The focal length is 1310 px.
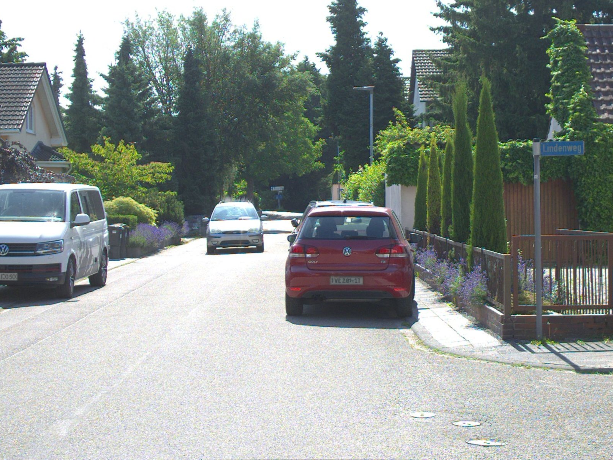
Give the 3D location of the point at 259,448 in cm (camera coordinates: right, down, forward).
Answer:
(-30, 137, 830)

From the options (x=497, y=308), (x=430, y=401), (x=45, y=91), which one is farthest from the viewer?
(x=45, y=91)

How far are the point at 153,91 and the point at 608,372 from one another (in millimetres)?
51287

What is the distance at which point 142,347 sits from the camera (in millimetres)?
14122

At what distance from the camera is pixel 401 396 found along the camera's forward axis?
1055 centimetres

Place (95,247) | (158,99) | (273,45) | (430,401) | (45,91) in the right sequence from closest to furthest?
(430,401), (95,247), (45,91), (158,99), (273,45)

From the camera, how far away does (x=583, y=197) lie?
2953 cm

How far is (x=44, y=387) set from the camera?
11292 mm

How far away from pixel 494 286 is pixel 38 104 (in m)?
31.8

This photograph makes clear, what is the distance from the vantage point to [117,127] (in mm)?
58377

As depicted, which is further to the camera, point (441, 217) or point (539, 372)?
point (441, 217)

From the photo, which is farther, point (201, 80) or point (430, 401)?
point (201, 80)

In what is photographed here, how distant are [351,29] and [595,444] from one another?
61679 millimetres

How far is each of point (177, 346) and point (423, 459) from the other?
21.1 feet

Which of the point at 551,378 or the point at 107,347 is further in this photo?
the point at 107,347

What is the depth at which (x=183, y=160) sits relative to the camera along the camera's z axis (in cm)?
6020

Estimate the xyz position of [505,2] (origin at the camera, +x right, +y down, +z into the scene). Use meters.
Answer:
(8.46, -9.60, 55.65)

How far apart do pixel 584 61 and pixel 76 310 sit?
50.1 ft

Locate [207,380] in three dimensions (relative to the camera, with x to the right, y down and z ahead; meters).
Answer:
(-0.86, 1.29, 11.39)

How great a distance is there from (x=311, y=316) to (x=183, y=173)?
4295 centimetres

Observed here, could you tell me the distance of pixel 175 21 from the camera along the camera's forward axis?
68407 mm

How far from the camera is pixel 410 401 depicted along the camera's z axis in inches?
406

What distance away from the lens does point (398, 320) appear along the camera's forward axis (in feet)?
57.6
